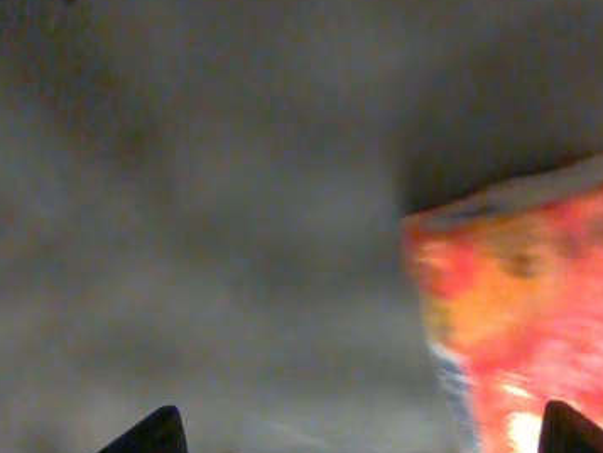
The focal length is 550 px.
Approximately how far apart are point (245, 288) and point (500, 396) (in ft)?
0.197

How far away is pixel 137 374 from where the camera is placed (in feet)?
0.433

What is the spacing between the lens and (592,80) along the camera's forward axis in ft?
0.379

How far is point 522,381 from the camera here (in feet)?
0.337

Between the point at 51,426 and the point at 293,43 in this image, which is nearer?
the point at 293,43

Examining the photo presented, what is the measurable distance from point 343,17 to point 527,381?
0.081 metres

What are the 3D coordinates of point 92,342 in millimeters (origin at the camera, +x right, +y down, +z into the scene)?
(-47, 26, 129)

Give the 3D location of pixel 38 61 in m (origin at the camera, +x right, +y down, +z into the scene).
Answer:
(-0.050, -0.031, 0.112)

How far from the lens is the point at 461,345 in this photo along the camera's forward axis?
0.331 feet

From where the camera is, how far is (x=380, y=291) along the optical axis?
0.421ft

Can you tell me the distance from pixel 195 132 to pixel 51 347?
0.193 ft

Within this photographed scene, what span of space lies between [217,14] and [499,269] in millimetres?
73

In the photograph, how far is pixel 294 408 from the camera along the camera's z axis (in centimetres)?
13.6

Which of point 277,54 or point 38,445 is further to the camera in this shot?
point 38,445

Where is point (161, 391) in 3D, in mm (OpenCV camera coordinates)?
(-33, 39, 133)

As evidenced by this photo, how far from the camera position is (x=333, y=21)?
0.364ft

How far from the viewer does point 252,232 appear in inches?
4.88

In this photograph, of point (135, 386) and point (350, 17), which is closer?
point (350, 17)

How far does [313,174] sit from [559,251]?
53mm

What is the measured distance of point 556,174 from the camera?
0.390ft

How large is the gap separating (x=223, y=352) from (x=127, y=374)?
23mm
